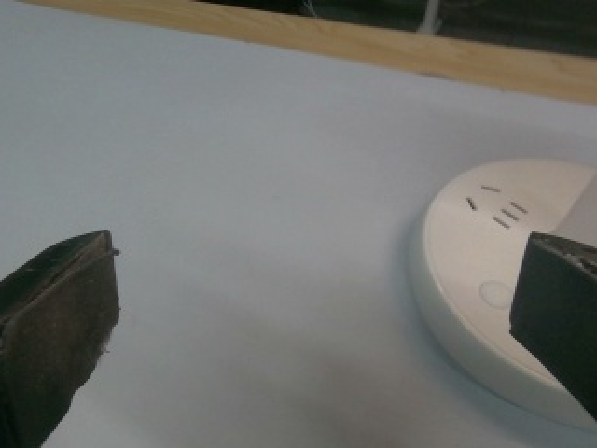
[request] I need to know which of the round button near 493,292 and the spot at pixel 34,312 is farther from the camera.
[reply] The round button near 493,292
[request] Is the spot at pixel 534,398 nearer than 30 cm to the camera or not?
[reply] Yep
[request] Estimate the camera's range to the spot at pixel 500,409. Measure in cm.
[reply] 16 cm
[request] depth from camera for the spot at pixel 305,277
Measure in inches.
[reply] 8 in
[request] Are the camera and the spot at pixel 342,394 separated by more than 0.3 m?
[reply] Nope
